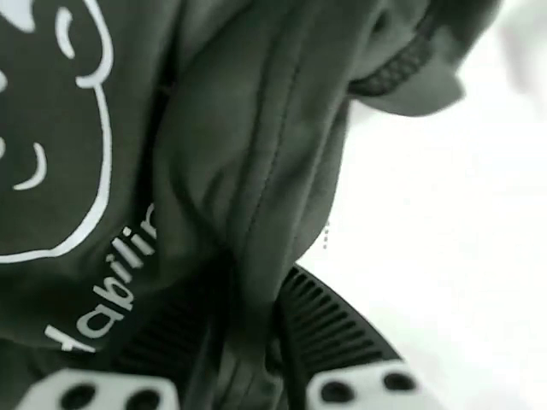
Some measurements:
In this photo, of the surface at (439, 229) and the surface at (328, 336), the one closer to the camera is the surface at (328, 336).
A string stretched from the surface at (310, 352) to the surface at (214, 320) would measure 1 inch.
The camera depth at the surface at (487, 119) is 5 inches.
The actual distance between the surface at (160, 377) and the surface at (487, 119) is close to 5 inches.
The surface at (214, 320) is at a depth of 4 inches.
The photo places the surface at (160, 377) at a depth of 3 inches.
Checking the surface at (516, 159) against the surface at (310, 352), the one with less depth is the surface at (310, 352).
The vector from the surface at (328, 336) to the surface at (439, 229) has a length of 3 inches.
